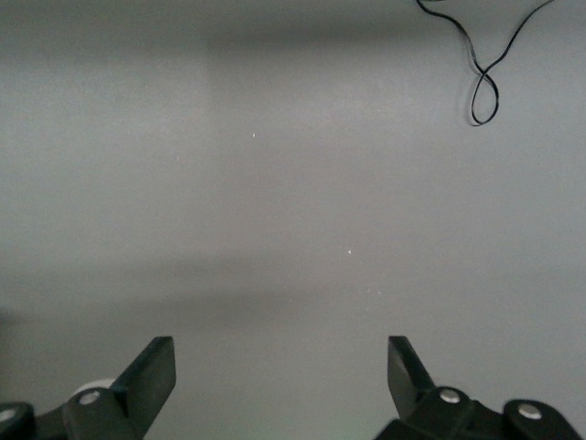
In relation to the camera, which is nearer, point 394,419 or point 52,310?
point 394,419

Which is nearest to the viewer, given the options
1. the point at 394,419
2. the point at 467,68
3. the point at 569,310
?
the point at 394,419

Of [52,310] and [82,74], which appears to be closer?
[82,74]

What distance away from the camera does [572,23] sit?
0.516 m

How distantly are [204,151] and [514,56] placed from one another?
48.1 centimetres

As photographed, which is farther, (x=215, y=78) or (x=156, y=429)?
(x=156, y=429)

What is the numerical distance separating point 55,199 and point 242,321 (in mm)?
354

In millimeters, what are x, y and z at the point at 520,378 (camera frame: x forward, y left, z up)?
(620, -395, -275)

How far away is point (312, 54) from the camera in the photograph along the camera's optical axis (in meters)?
0.529

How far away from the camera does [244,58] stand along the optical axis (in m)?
0.531

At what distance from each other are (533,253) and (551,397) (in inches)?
10.59

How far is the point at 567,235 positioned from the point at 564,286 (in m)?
0.086

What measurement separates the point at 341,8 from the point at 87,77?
38.7 cm

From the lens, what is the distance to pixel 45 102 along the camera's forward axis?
546 mm

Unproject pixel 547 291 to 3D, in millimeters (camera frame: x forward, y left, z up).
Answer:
(591, -422, -119)

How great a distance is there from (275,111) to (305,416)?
0.522m

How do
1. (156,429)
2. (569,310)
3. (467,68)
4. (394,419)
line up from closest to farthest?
(394,419) → (467,68) → (569,310) → (156,429)

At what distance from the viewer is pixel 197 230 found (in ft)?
1.900

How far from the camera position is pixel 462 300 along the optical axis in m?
0.595

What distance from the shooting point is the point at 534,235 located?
1.881ft

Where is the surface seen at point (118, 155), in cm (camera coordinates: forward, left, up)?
(55.9, 26.8, 9.9)

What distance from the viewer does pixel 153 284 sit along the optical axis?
59.6 centimetres

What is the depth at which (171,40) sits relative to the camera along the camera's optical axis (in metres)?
0.528
